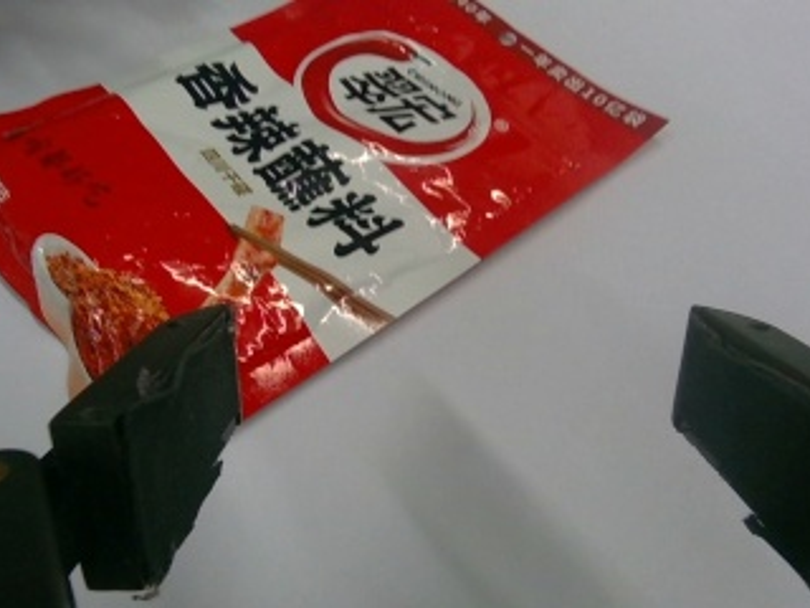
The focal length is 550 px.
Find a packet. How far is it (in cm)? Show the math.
Location: (289, 181)
Endpoints: (19, 290), (619, 97)
Size in the image = √((619 − 19)² + (290 − 97)²) = 630 px
Actual size ≈ 22.9 cm
Depth = focal length × actual size / size in the image = 550 × 22.9 / 630 = 20.0 cm
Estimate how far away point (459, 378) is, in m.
0.16
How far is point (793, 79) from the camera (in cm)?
24.5
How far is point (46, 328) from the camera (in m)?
0.17
